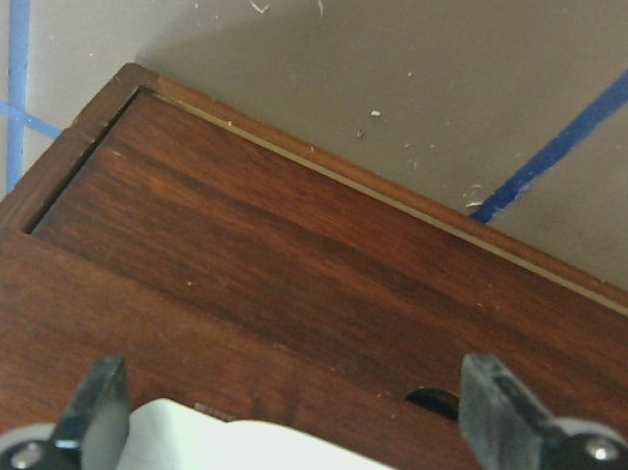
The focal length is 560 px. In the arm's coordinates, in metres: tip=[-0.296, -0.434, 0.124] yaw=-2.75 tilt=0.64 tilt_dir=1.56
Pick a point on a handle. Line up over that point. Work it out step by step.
Handle: at (221, 467)
Spot straight below the gripper: (293, 360)
Offset right in the picture ≈ -0.011 m
Offset up in the picture ≈ -0.002 m
Picture right, in the arm's axes = (cos(yaw), sin(yaw)) = (cos(-2.75), sin(-2.75)) = (-0.924, -0.382)
Picture up, in the arm's axes = (-sin(yaw), cos(yaw)) = (0.382, -0.924)
Move = offset right * picture right + offset up * picture up = -0.011 * (-0.924, -0.382) + (-0.002) * (0.382, -0.924) = (0.009, 0.006) m
Goal = tip + move = (-0.296, -0.434) + (0.009, 0.006) = (-0.287, -0.428) m
Length of the move = sqrt(0.009^2 + 0.006^2) = 0.011 m
Lined up already (within 0.02 m)? 0.011 < 0.02, so yes
